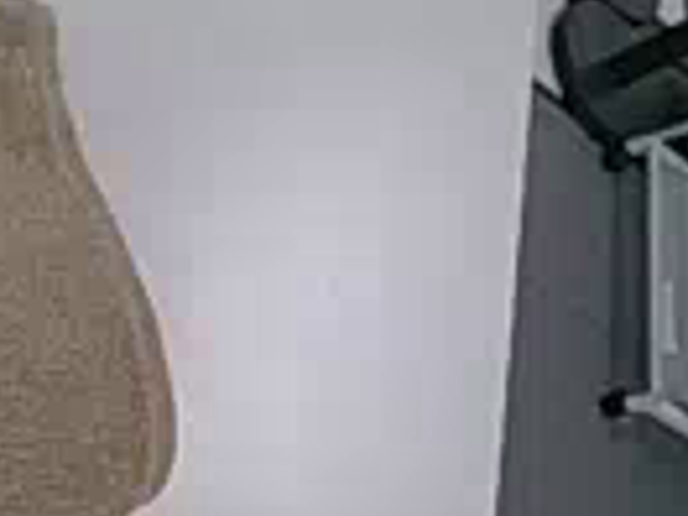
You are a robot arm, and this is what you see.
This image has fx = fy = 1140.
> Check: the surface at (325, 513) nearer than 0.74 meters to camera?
Yes.
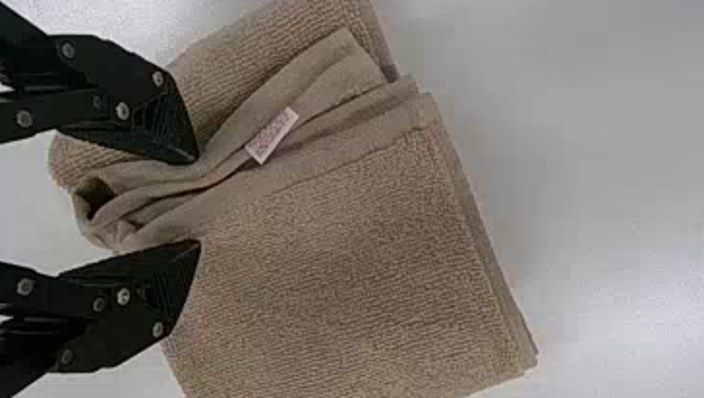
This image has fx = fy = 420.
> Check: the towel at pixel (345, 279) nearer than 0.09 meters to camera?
No.
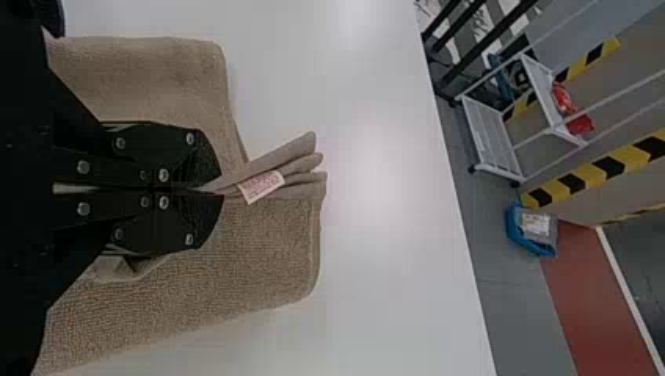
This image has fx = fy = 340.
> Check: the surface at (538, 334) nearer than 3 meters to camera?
Yes.
